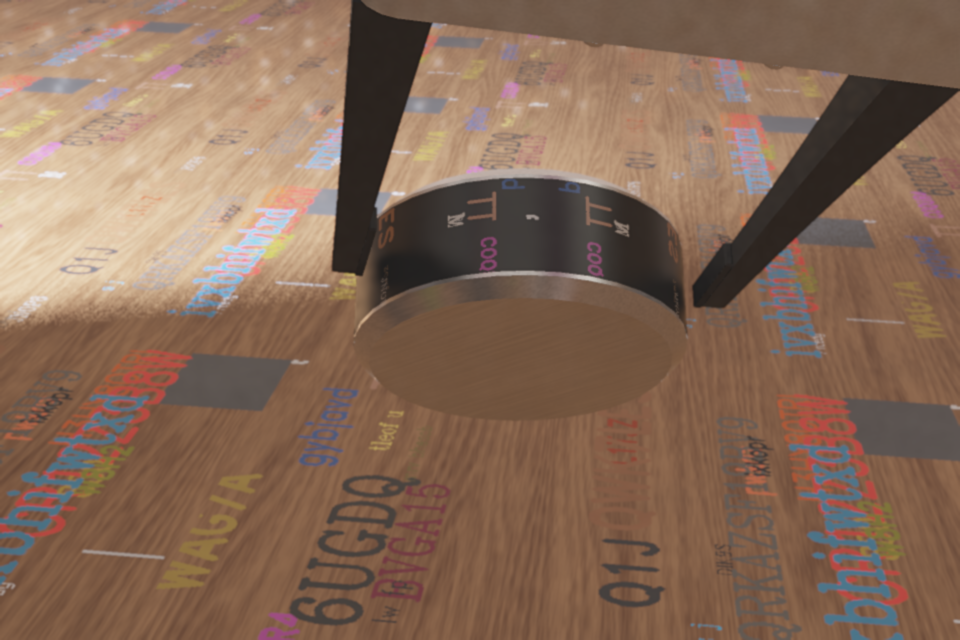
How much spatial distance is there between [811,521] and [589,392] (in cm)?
24.9

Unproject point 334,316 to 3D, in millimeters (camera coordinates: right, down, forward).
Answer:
(-79, -2, 835)

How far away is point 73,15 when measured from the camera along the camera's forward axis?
5.688 feet

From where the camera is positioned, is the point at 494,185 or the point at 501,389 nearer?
the point at 494,185

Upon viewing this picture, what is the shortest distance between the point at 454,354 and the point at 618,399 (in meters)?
0.052

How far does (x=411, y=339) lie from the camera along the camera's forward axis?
379mm

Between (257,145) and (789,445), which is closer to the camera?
(789,445)

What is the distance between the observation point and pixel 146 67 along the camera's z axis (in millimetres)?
1466

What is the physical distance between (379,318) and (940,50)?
15.4 cm

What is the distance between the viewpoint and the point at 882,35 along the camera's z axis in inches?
10.59

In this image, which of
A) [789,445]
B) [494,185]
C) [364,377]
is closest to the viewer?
[494,185]

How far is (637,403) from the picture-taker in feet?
2.413

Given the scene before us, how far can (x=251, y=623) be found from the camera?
539 millimetres

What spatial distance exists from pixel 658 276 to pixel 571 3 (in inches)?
4.86

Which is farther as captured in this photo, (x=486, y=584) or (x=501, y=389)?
(x=486, y=584)

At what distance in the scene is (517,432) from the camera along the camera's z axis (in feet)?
2.294

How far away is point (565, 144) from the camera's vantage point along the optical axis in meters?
1.227

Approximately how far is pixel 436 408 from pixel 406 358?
0.112ft

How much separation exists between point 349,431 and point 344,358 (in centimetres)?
9.0

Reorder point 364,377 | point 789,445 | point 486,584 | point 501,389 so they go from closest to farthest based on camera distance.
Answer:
point 501,389, point 486,584, point 789,445, point 364,377

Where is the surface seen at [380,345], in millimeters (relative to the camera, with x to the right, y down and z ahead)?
(-25, 6, 382)

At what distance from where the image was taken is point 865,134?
31.7 centimetres

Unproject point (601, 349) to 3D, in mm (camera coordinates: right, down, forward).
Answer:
(30, 7, 384)
